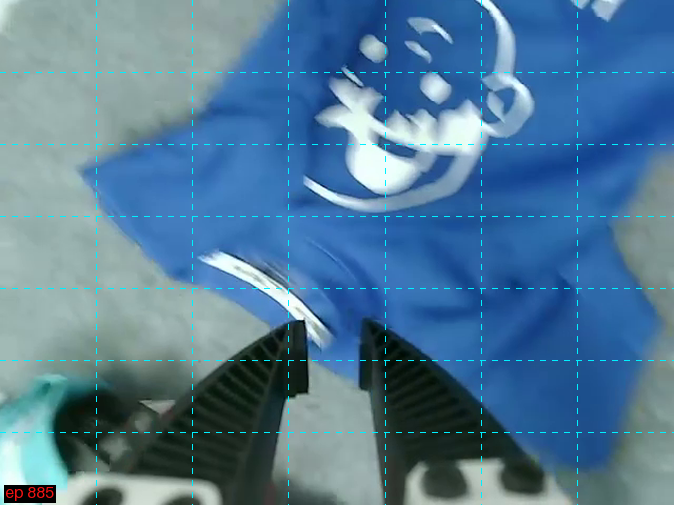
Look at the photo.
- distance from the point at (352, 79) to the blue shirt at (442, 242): 0.103 meters.
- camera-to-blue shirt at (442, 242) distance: 0.259 meters.
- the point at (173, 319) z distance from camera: 0.302 meters.
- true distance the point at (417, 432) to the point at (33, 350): 0.329 meters.
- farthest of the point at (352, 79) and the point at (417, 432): The point at (352, 79).
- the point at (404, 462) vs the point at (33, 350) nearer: The point at (404, 462).
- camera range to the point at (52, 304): 0.322 meters.
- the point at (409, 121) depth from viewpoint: 0.259 meters.
